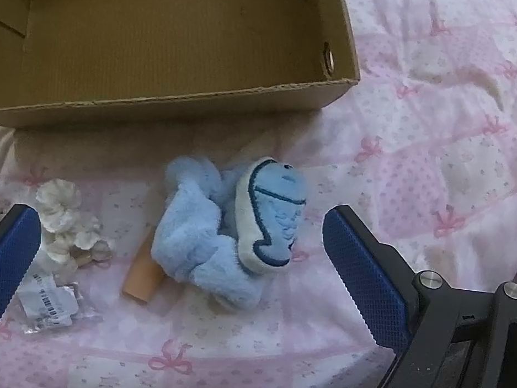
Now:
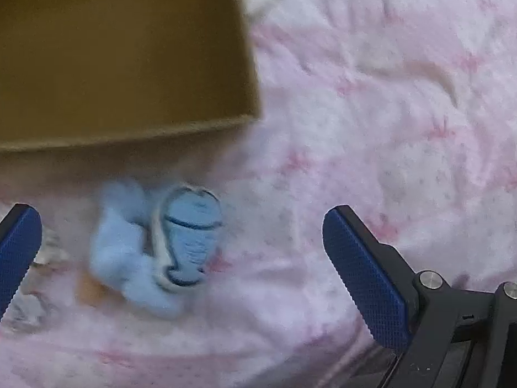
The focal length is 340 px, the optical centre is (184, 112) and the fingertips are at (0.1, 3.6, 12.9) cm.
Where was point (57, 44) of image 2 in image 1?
[118, 24]
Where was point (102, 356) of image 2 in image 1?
[153, 361]
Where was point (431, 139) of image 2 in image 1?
[486, 134]
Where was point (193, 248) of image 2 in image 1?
[285, 222]
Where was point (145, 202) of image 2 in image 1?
[219, 180]
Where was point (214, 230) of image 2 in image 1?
[302, 207]
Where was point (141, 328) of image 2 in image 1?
[202, 327]
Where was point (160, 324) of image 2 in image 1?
[226, 321]
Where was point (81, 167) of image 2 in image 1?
[140, 149]
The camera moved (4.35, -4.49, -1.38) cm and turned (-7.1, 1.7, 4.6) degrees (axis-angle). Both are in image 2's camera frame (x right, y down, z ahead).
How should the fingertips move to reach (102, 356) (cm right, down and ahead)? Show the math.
Match in image 1: (153, 361)
Lens distortion: too large to triangulate
Estimated depth ~ 18.5 cm
Right of the camera ~ -5.6 cm
Down from the camera ~ 16.8 cm
Offset = (right, down, depth) - fingertips = (-5.6, 16.8, 18.5) - (0.1, 3.6, 12.9) = (-5.7, 13.2, 5.6) cm
Between the fingers? no
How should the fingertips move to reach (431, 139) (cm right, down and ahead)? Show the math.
Match in image 1: (486, 134)
Lens distortion: too large to triangulate
Estimated depth ~ 20.7 cm
Right of the camera ~ 18.6 cm
Down from the camera ~ 2.0 cm
Offset = (right, down, depth) - fingertips = (18.6, 2.0, 20.7) - (0.1, 3.6, 12.9) = (18.5, -1.6, 7.8) cm
Between the fingers? no
